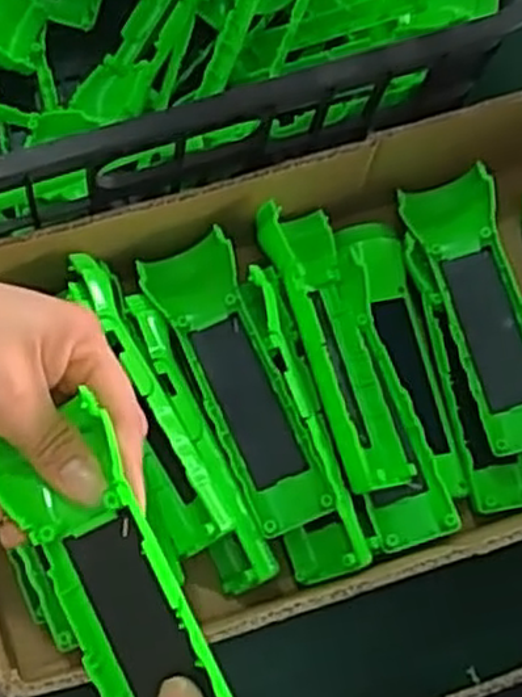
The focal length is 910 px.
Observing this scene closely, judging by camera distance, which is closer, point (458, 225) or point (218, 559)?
point (218, 559)

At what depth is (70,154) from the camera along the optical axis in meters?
0.422

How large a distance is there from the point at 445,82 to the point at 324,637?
0.318m

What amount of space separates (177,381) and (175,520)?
7.3 cm

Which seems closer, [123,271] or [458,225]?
[123,271]

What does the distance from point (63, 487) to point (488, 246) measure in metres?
0.314

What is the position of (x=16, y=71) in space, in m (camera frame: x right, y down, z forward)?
(-0.151, -0.170, 0.546)

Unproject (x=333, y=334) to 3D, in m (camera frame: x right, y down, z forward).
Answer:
(0.040, -0.008, 0.520)

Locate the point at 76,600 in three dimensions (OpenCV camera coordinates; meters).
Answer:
(-0.068, 0.093, 0.330)

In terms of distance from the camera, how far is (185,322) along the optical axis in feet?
1.640

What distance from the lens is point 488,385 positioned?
0.529m

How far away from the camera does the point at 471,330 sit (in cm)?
54.1

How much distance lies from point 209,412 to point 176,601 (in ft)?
0.573

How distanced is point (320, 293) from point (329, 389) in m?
0.069

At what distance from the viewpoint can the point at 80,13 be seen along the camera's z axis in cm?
56.9

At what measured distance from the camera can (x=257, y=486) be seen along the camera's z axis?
48.3 cm

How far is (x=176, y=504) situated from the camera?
0.480 meters

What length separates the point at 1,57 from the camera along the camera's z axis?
0.534m

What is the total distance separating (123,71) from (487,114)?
21.7 cm

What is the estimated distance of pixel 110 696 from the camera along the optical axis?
0.325 meters
